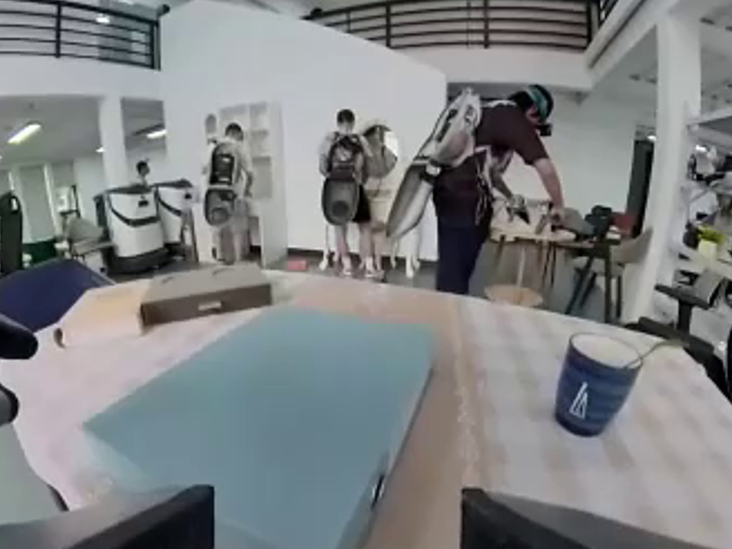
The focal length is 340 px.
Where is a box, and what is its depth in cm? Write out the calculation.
Location: (195, 293)
Opposite edges: (143, 302), (268, 281)
Apparent size = √((268 − 143)² + (302 − 281)²) = 127 px
True size ≈ 23.7 cm
Distance from the camera = focal length × true size / apparent size = 340 × 23.7 / 127 = 63.4 cm
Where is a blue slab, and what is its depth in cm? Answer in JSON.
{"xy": [295, 413], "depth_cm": 27.1}
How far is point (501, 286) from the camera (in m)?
2.199
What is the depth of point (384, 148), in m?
3.274
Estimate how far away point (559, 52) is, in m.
3.187
